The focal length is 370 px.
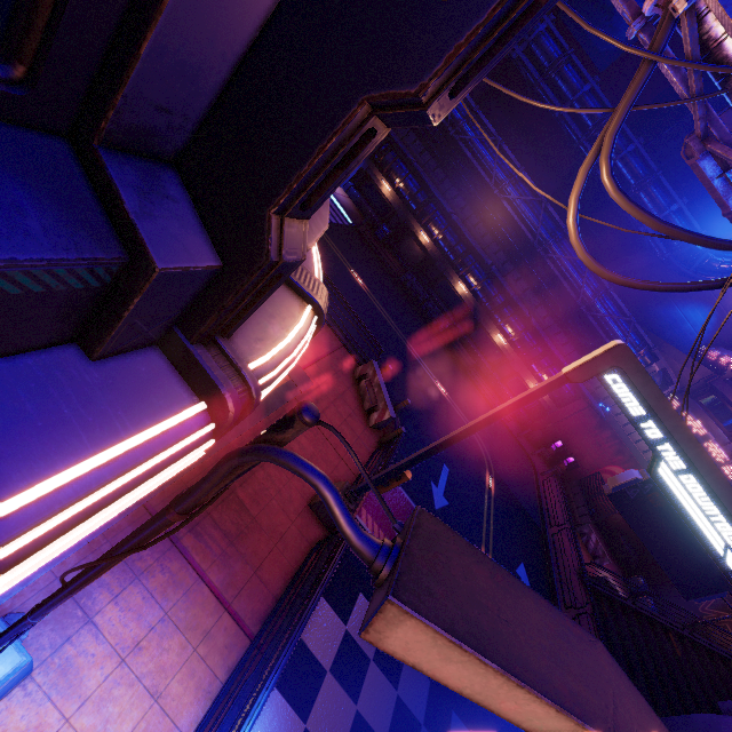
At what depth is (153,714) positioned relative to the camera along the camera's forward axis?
4.84 m

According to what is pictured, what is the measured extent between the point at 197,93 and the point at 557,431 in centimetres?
3297

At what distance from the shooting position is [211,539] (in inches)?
261

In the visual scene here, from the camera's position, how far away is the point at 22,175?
54.4 inches

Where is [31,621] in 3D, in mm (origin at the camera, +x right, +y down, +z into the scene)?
(-2098, 1603, 2295)

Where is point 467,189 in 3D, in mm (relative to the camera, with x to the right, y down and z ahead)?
(8012, -13986, 28969)

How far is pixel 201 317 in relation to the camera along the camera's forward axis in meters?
2.17

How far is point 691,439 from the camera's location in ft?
19.5

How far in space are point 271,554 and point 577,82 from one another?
3322 cm

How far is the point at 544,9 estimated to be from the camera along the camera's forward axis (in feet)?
4.95

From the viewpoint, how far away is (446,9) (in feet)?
4.50

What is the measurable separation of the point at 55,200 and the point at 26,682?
576 centimetres

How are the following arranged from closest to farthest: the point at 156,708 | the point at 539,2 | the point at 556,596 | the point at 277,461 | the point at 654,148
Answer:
the point at 277,461
the point at 539,2
the point at 156,708
the point at 556,596
the point at 654,148

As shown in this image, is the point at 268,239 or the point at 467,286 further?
the point at 467,286

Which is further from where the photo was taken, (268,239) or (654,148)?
(654,148)

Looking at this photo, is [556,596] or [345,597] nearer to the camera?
[345,597]

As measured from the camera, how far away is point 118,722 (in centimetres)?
456

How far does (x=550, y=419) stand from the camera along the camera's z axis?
2948cm

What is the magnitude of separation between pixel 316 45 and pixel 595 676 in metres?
2.50

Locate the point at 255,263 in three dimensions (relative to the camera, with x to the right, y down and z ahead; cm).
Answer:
(-59, -54, 194)

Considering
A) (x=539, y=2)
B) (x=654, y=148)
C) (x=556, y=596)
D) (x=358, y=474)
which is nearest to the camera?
(x=539, y=2)

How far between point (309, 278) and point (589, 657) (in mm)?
3955

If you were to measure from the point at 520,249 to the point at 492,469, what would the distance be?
17291mm
